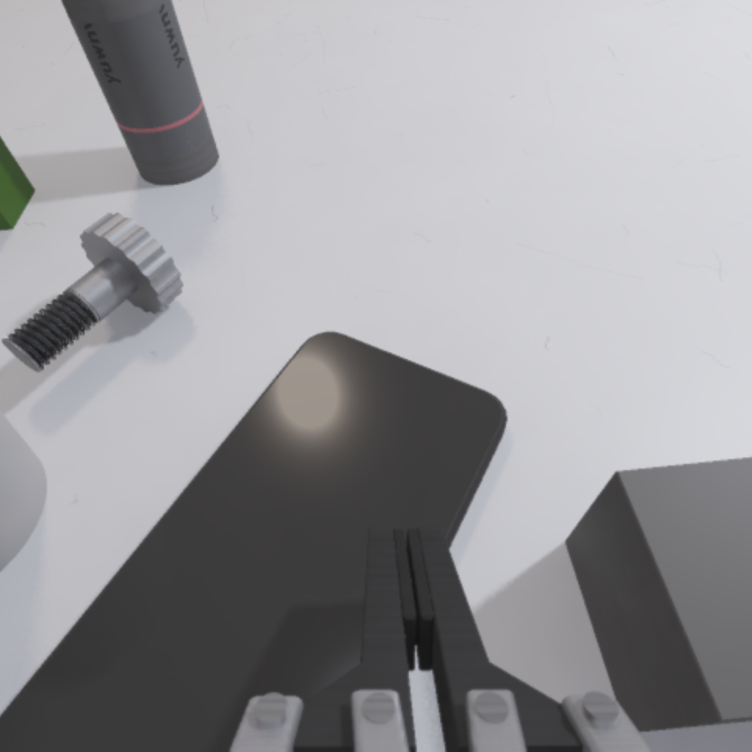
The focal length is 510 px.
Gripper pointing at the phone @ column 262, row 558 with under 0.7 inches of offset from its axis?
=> nope
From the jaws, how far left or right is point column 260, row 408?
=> Roughly 4.3 centimetres left for point column 260, row 408.
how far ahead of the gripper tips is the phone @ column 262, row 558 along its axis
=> 1.4 centimetres ahead.
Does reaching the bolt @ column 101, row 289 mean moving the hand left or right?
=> Hmm, left.
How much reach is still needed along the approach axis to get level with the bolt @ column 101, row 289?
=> Around 8.0 centimetres to go.
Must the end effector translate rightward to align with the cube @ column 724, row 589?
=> yep
